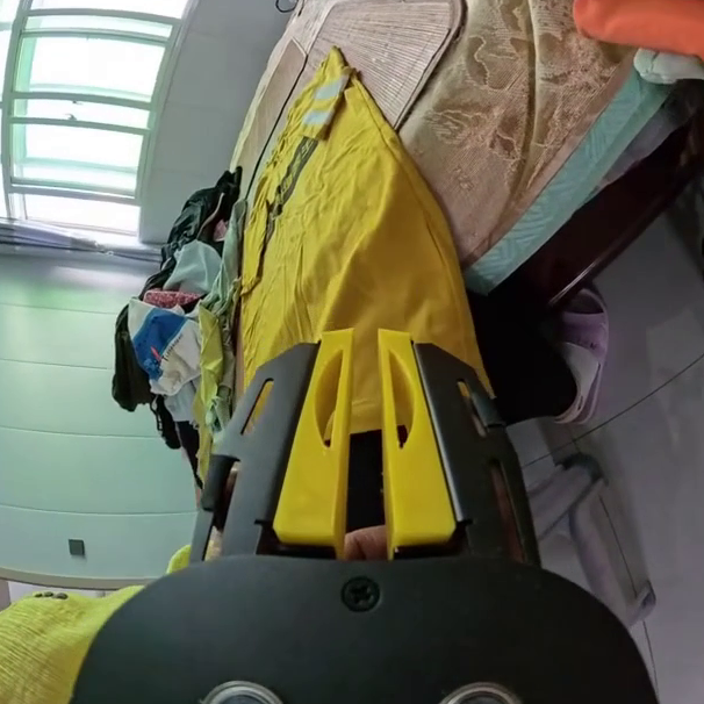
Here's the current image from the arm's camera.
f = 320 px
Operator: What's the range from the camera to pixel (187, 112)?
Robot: About 1886 millimetres from the camera.
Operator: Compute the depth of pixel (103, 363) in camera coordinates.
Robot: The depth is 2317 millimetres.
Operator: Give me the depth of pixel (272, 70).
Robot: It's about 1168 millimetres away.
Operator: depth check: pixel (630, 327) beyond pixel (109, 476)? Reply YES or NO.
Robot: NO
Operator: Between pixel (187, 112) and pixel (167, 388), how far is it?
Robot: They're about 2208 millimetres apart.
